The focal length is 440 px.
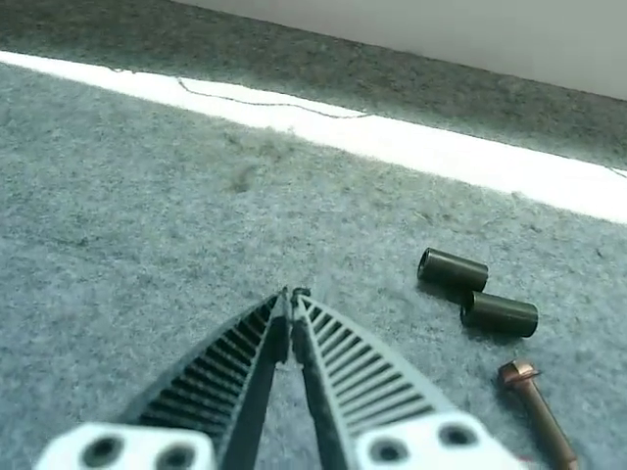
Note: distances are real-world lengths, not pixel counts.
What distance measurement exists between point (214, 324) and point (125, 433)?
0.458ft

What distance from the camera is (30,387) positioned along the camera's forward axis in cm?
18.6

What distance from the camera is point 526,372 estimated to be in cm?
20.6

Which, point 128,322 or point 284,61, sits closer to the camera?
point 128,322

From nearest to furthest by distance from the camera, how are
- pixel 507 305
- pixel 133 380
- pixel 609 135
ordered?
1. pixel 133 380
2. pixel 507 305
3. pixel 609 135

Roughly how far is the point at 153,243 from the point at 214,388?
166mm

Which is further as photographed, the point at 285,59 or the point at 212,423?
the point at 285,59

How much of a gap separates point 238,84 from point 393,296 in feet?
0.706

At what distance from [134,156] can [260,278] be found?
0.122 meters

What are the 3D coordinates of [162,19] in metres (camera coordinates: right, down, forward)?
(-0.137, -0.195, 0.401)

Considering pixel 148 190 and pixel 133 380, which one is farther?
pixel 148 190

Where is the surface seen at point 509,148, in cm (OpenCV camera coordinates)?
(15.3, -6.7, 34.5)

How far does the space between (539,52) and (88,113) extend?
387mm

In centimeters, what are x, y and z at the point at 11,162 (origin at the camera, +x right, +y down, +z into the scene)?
(-18.2, -4.3, 26.5)

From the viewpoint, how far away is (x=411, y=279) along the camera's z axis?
250 millimetres

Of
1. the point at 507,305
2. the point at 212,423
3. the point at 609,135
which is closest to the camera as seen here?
the point at 212,423

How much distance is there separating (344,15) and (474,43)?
0.124 meters

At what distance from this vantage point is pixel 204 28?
0.399 metres

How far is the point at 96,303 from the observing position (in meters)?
0.215

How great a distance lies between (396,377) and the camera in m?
0.092

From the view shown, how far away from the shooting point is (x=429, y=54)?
42.7 centimetres

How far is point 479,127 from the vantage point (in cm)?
35.9

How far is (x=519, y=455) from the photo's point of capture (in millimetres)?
196
